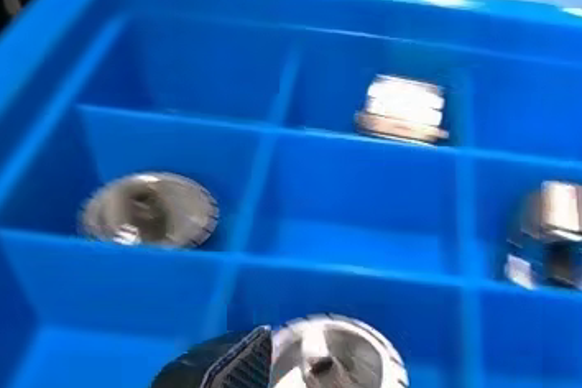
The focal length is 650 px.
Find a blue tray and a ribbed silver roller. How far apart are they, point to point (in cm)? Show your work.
Blue tray: at (145, 64), depth ≈ 19.7 cm
Ribbed silver roller: at (157, 207), depth ≈ 16.3 cm
Offset in the image plane ≈ 5.0 cm
Depth offset = 19.7 - 16.3 = 3.4 cm
Distance = √(offset in the image plane² + depth offset²) = √(5.0² + 3.4²) = 6.0 cm
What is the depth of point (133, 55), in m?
0.19
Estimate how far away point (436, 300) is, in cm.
14.9
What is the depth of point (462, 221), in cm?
16.2
